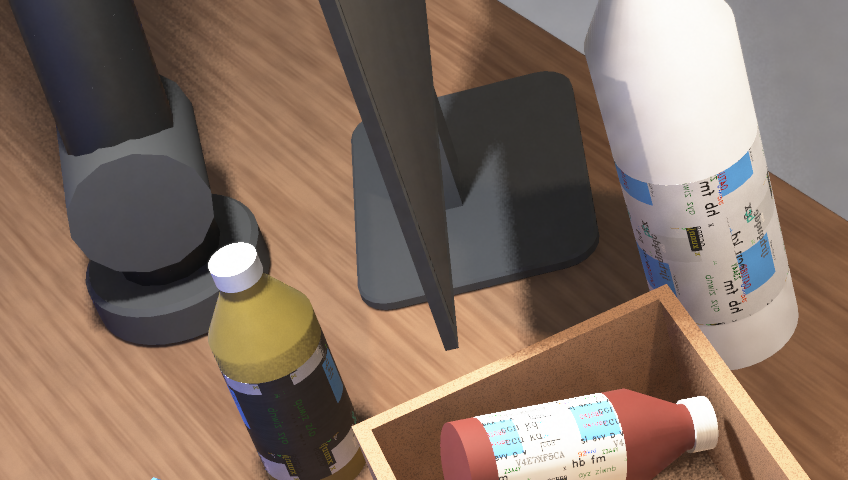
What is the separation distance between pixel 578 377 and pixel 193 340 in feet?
1.187

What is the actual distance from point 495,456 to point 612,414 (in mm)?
71

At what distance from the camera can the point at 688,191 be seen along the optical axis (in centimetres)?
130.5

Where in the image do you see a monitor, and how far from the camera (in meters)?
(486, 165), 1.603 meters

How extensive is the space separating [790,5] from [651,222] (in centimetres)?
196.1

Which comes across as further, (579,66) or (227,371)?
(579,66)

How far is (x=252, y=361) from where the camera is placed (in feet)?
4.378

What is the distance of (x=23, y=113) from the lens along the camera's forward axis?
1.835 metres

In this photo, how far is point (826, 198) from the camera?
289.4 cm

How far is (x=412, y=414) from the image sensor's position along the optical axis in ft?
4.172

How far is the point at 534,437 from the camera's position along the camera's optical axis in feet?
3.906

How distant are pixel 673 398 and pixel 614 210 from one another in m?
0.240

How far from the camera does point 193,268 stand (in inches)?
61.31

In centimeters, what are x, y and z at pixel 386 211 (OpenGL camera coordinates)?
(-2.7, 2.0, -159.4)

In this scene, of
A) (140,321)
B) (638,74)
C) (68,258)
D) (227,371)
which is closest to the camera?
(638,74)

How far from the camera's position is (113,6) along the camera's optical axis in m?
1.429

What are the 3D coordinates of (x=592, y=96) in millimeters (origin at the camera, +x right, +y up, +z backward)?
(124, 106, -1648)

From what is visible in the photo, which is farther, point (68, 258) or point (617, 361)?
point (68, 258)
